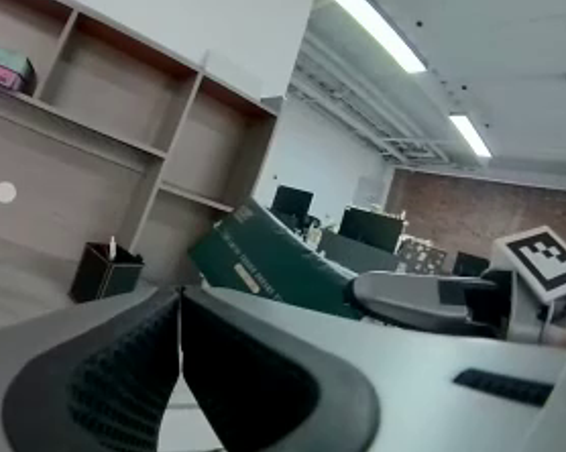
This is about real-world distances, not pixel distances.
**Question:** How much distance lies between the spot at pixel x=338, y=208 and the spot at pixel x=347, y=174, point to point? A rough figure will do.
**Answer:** 61cm

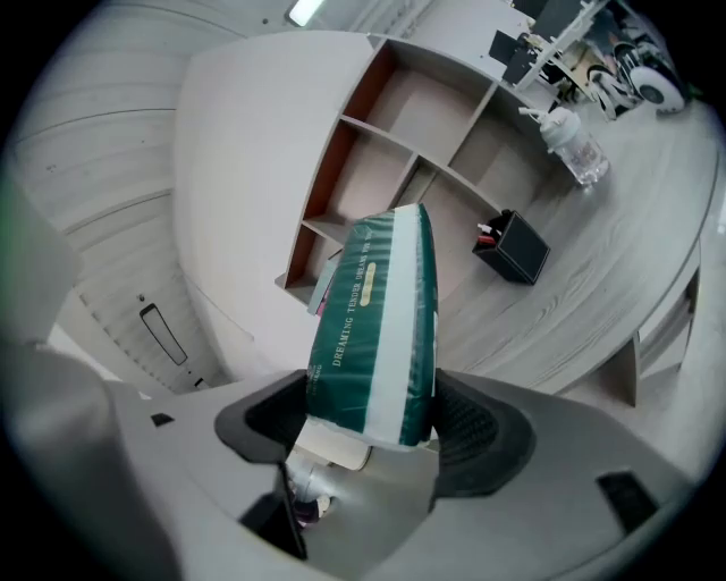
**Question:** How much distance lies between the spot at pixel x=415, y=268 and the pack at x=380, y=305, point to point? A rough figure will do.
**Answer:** 3cm

